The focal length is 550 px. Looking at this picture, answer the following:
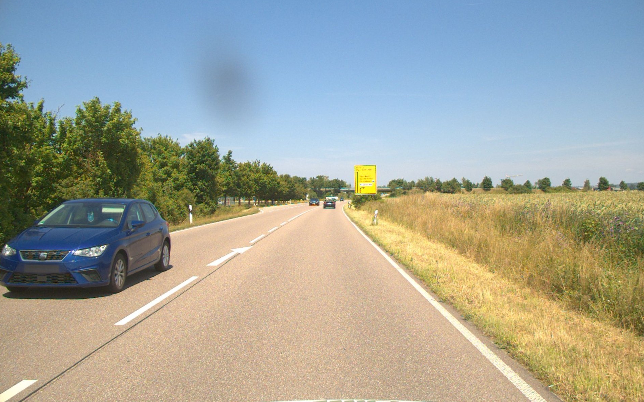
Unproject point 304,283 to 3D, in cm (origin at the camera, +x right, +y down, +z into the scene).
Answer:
(-32, 141, 982)

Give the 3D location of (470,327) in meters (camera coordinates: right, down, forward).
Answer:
(1.79, 1.45, 6.58)

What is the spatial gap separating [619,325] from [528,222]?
10.2 meters

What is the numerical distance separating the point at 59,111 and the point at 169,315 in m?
18.2

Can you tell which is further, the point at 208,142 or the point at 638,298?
the point at 208,142

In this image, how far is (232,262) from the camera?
1294cm

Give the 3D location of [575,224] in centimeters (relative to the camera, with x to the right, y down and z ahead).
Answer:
(648, 56, 1392)

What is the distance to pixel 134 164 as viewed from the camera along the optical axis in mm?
25228

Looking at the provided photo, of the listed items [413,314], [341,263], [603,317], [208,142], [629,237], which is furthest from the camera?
[208,142]

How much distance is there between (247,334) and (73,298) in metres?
3.57

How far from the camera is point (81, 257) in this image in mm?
9264

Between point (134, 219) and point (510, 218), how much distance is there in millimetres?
12551

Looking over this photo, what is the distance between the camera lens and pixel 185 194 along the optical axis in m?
38.6

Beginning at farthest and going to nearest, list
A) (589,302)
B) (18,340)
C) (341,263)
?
1. (341,263)
2. (589,302)
3. (18,340)

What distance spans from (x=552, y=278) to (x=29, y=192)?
64.0ft

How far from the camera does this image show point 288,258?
45.8 feet

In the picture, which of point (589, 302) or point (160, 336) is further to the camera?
point (589, 302)

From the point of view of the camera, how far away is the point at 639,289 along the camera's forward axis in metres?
7.25

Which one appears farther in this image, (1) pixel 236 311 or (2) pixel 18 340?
(1) pixel 236 311

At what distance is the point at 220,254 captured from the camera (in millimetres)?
14550

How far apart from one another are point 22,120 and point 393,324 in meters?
13.0

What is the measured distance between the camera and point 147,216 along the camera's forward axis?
413 inches

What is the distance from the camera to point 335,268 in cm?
1205
